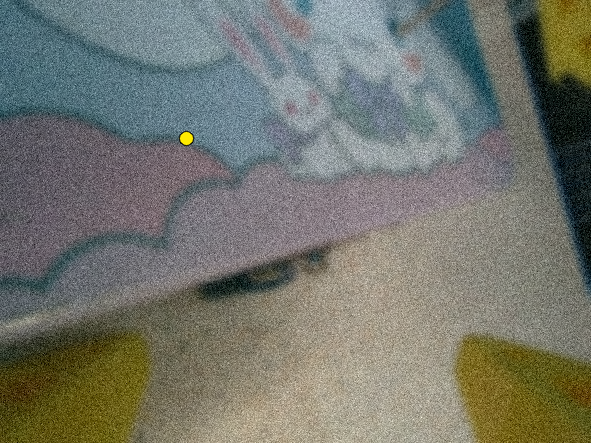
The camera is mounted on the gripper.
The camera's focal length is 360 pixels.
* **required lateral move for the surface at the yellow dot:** left
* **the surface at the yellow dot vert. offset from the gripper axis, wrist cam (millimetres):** up by 62
